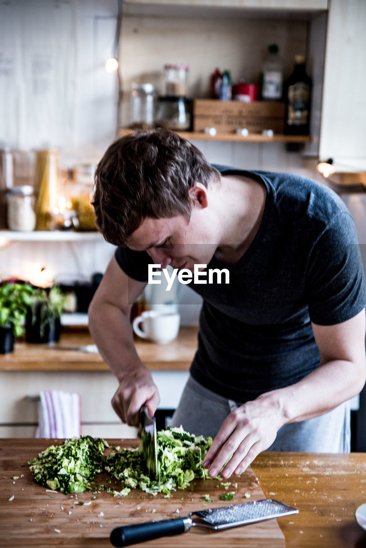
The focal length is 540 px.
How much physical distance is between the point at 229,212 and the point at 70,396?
40.8 inches

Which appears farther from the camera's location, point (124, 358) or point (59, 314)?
point (59, 314)

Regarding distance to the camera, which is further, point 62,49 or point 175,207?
point 62,49

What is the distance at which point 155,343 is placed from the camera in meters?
2.08

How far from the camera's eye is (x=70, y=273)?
232cm

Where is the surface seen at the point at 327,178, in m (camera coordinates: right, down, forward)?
(0.59, -0.39, 2.21)

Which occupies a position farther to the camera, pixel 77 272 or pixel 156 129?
pixel 77 272

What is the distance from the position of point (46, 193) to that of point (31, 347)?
2.08 feet

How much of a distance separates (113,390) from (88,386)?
0.09 metres

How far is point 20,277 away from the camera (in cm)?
230

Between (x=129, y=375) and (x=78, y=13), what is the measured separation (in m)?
1.64

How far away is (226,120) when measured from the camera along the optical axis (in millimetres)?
2115

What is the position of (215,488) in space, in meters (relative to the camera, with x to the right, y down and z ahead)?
(0.06, 0.38, 0.95)

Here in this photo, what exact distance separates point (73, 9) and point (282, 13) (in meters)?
0.83

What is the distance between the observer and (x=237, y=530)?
824 mm

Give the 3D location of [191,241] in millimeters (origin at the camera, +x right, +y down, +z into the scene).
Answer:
(16, -60, 996)

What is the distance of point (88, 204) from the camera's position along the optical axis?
217 centimetres

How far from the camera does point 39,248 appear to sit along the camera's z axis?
2.29 meters

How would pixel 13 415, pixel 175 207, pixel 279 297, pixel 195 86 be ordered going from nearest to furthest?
1. pixel 175 207
2. pixel 279 297
3. pixel 13 415
4. pixel 195 86

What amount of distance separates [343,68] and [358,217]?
0.53 meters

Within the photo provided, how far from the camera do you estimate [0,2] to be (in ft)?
7.07

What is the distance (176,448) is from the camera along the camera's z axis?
100cm

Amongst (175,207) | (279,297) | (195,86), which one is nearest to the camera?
(175,207)
